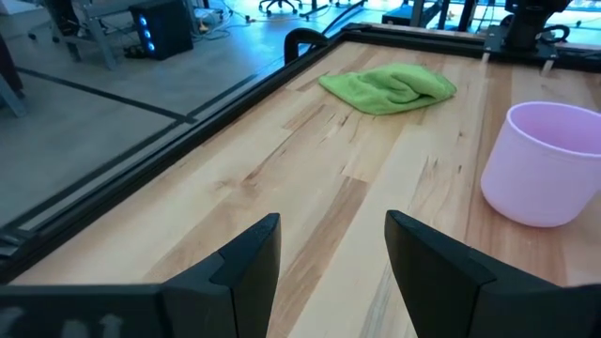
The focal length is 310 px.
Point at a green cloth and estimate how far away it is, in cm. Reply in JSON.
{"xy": [392, 88], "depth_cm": 44.3}
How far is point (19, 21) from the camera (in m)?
4.013
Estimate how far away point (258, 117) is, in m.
0.455
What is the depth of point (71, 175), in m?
1.709
